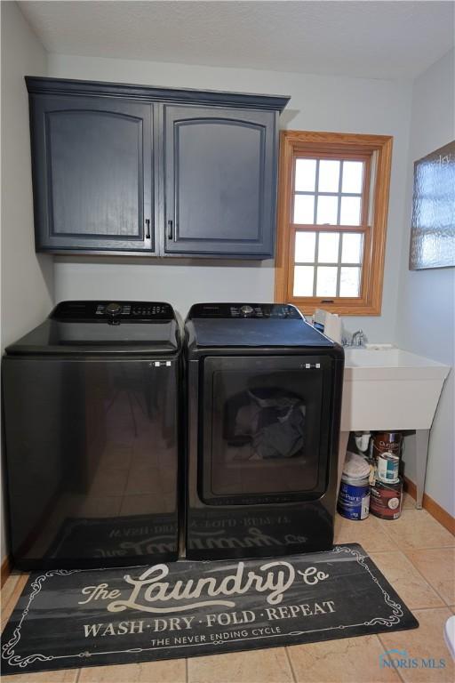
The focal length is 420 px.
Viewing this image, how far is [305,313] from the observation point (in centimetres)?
277

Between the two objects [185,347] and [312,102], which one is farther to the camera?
[312,102]

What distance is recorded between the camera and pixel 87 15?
2.00 metres

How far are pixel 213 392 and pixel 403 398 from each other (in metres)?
1.10

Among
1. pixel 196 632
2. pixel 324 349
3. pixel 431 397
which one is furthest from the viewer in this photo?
pixel 431 397

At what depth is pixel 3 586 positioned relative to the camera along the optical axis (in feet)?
5.89

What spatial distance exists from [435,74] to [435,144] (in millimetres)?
390

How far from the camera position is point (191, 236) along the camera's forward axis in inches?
89.2

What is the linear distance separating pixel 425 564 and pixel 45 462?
1.79m

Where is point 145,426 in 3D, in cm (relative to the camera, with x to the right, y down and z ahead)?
(-36, 37, 183)

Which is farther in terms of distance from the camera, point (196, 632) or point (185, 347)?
point (185, 347)

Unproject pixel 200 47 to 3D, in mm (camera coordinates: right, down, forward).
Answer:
(-144, -1558, 2254)

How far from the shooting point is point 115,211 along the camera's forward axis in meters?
2.19

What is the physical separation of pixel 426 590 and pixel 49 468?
1697mm

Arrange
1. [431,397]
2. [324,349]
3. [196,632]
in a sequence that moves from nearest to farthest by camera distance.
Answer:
[196,632] < [324,349] < [431,397]

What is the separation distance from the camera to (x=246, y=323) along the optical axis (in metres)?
2.29

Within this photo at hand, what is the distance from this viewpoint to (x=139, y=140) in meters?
2.16

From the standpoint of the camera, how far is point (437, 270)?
7.74 feet

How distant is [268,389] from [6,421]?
112 cm

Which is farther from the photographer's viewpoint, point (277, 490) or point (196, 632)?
point (277, 490)

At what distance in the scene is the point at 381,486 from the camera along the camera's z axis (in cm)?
236

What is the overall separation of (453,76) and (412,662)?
105 inches

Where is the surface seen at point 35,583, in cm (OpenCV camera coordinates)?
(-82, 104, 182)
